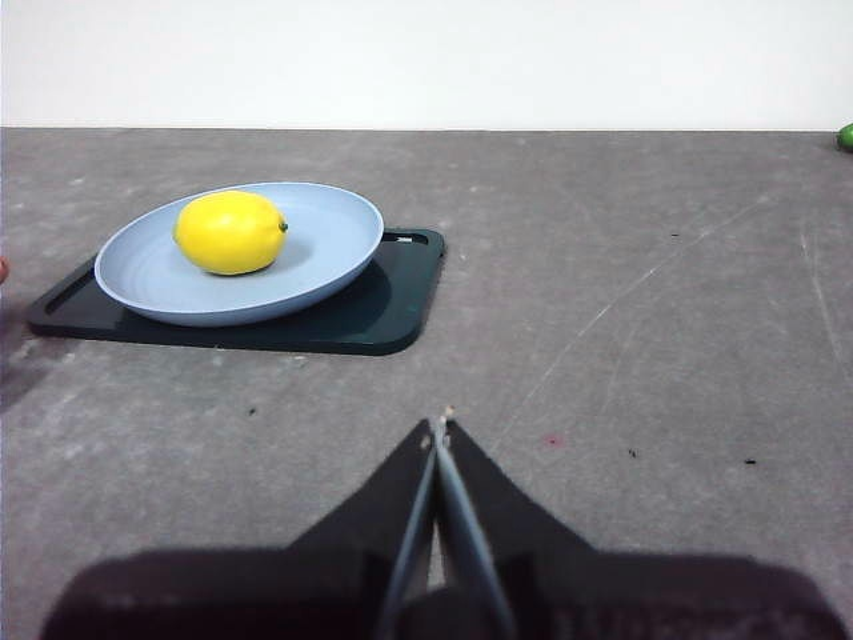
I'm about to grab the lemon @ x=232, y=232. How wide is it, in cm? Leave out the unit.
7.3
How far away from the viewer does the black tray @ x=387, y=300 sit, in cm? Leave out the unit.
40.3
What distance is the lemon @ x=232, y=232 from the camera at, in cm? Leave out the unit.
39.8
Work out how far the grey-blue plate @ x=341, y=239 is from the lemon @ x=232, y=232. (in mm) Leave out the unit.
87
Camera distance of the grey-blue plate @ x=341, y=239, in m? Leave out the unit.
0.458
